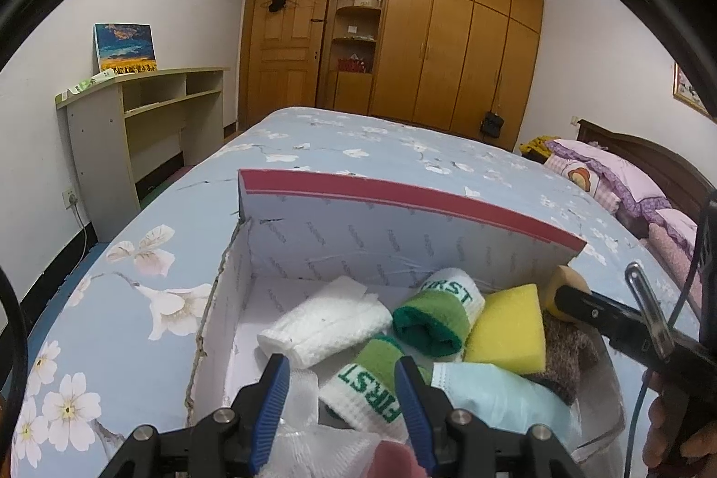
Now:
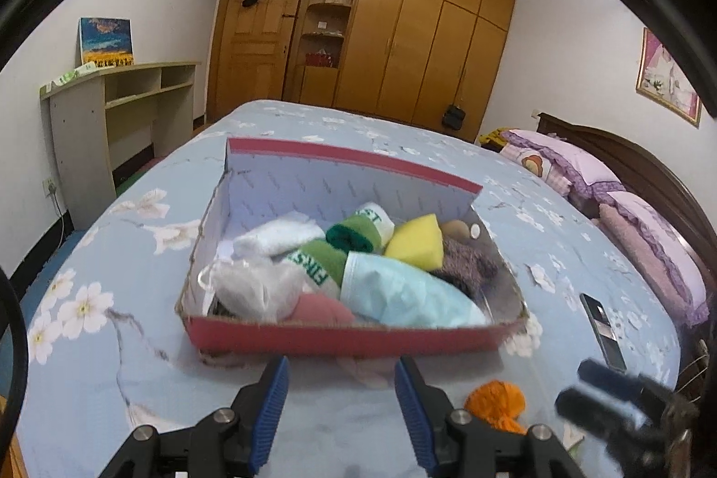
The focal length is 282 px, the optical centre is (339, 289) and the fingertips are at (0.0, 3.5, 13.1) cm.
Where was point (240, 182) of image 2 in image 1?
[265, 234]
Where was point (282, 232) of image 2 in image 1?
[330, 322]
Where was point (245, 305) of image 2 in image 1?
out of view
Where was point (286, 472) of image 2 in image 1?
out of view
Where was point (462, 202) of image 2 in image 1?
[561, 259]
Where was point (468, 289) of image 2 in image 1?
[568, 395]
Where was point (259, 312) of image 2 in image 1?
out of view
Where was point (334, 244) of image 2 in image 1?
[407, 340]
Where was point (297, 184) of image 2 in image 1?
[351, 238]
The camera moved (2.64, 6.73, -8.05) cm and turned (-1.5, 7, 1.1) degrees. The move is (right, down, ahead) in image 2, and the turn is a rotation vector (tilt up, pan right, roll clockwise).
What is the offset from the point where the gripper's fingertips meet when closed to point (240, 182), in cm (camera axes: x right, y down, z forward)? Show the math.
Same point in image 1: (265, 234)
Lens distortion: too large to triangulate
Depth ≈ 25.4 cm
Right of the camera ≈ -9.8 cm
Down from the camera ≈ -10.8 cm
From the fingertips = (right, down, depth) - fingertips = (-9.8, -10.8, 25.4) - (0.0, 3.5, 13.1) = (-9.8, -14.3, 12.3) cm
Between the fingers? no
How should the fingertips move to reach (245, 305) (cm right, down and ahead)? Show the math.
Same point in image 1: out of view, so can't triangulate
Depth ≈ 15.9 cm
Right of the camera ≈ -5.6 cm
Down from the camera ≈ 0.9 cm
From the fingertips = (right, down, depth) - fingertips = (-5.6, 0.9, 15.9) - (0.0, 3.5, 13.1) = (-5.6, -2.6, 2.8) cm
Between the fingers? no
